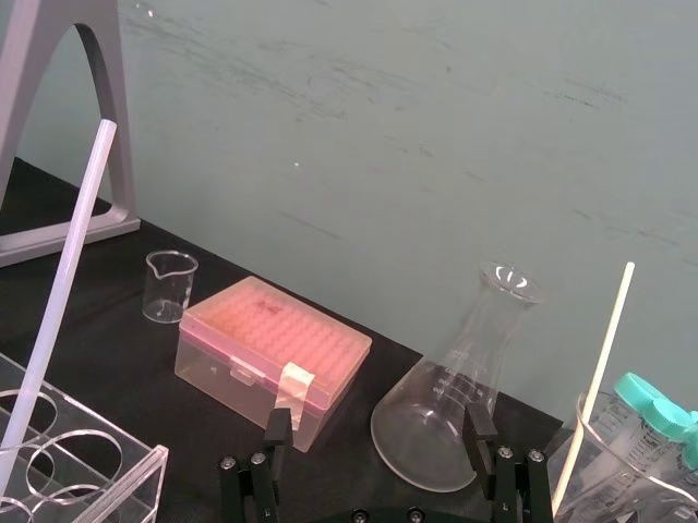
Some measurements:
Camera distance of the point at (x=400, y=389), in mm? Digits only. 294
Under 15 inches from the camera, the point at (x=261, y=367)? Yes
